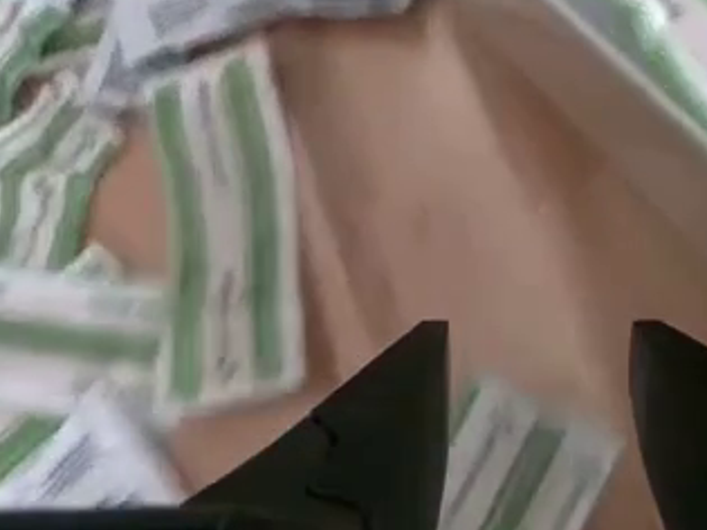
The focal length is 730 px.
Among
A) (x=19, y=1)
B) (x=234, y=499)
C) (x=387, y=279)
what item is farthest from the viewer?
(x=19, y=1)

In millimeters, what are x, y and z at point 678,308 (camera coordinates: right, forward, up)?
(63, 134, -9)

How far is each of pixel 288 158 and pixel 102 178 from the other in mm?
54

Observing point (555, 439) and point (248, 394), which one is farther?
point (248, 394)

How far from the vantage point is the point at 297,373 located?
16.3 centimetres

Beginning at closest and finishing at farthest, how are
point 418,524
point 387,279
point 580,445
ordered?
point 418,524
point 580,445
point 387,279

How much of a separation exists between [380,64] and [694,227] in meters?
0.083

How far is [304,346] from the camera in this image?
6.52 inches

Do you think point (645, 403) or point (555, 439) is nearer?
point (645, 403)

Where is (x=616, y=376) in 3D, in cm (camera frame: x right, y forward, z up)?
(5.1, 13.7, -2.2)

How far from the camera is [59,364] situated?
0.189 m

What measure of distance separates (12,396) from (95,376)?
0.078ft

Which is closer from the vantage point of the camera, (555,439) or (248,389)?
(555,439)

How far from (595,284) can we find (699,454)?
7.0 centimetres

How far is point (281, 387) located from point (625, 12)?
0.108 metres

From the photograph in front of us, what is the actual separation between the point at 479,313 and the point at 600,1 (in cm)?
7.1

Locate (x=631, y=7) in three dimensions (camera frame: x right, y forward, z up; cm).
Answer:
(5.4, 13.3, 5.0)

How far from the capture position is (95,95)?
8.17 inches

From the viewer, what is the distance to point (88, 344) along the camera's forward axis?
0.187 m

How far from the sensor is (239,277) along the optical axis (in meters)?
0.175

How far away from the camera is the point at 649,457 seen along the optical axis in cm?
9.3

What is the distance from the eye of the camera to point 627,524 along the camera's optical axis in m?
0.130

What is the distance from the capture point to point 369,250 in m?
0.165
